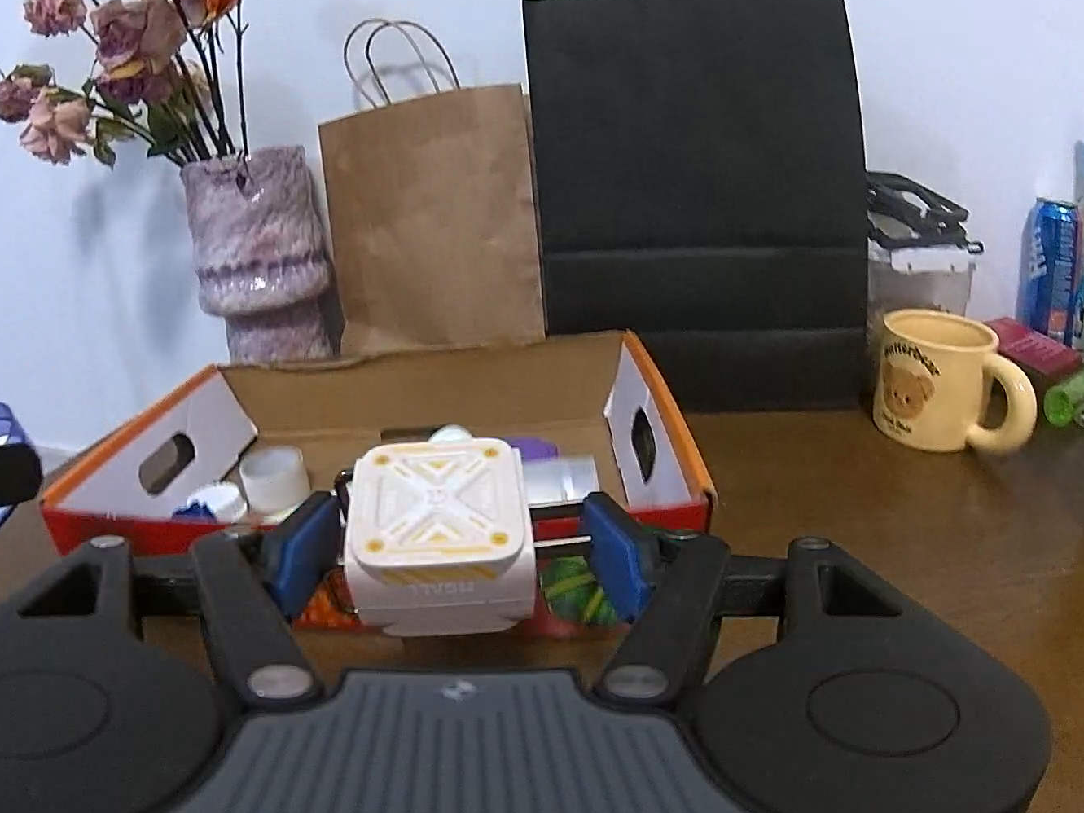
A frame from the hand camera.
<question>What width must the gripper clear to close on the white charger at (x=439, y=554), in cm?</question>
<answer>Around 3.8 cm, I'd say.</answer>
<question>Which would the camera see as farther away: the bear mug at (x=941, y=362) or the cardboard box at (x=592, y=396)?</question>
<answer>Probably the cardboard box.</answer>
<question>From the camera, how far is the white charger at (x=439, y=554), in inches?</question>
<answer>I'd estimate 4.6 in.</answer>
